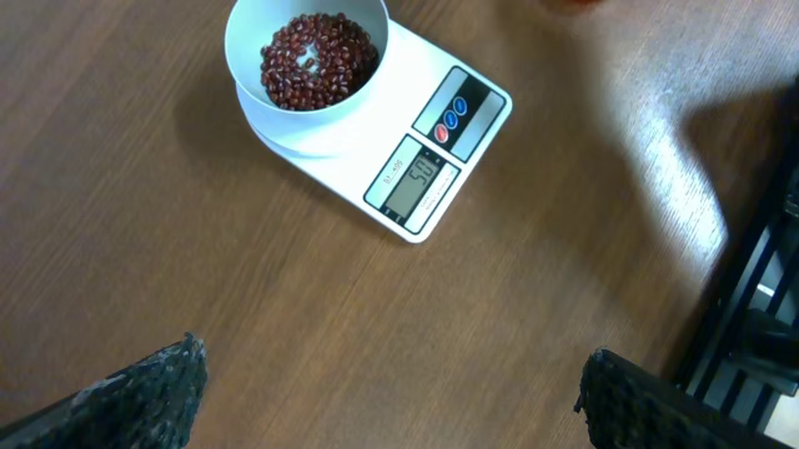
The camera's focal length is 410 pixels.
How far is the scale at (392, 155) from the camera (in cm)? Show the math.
True size ≈ 15.2 cm
Opposite edges: (319, 181), (416, 35)
Size in the image = √((416 − 319)² + (181 − 35)²) = 175 px
Distance from the camera = focal length × true size / size in the image = 410 × 15.2 / 175 = 35.6 cm
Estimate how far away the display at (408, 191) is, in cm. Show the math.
True size ≈ 5.1 cm
Opposite edges: (395, 211), (430, 160)
Size in the image = √((430 − 395)² + (211 − 160)²) = 62 px
Distance from the camera = focal length × true size / size in the image = 410 × 5.1 / 62 = 33.7 cm
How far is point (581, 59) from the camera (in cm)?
36.6
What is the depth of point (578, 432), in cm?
31.9
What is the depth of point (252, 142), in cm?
37.0
